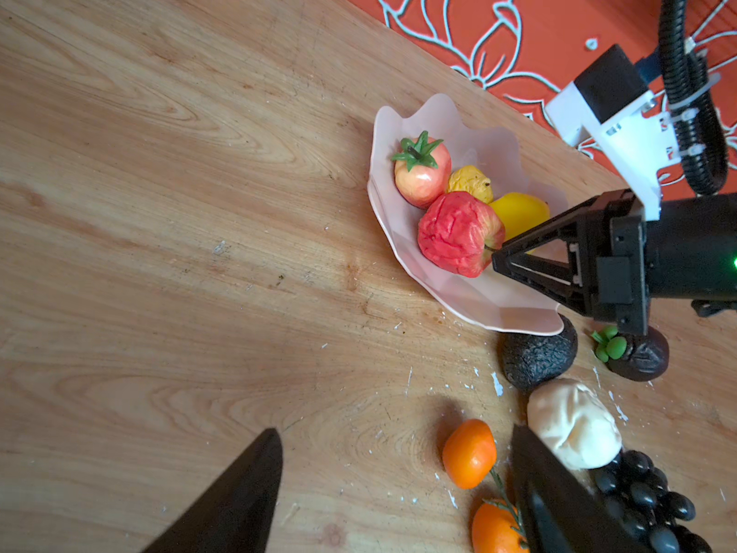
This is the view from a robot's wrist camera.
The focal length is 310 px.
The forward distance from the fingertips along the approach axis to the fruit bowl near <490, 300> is nineteen centimetres.
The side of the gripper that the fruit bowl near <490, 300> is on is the right.
